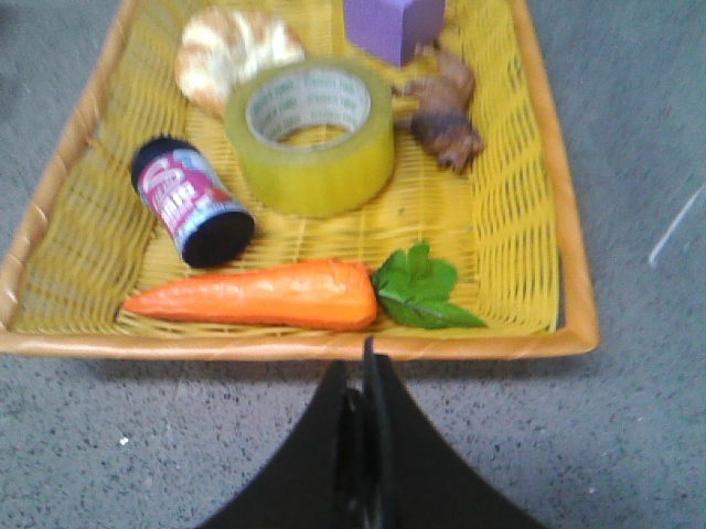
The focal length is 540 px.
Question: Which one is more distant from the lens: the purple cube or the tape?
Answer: The more distant is the purple cube.

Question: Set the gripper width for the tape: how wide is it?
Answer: I'd estimate 3.9 inches.

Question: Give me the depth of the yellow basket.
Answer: 12.3 inches from the camera.

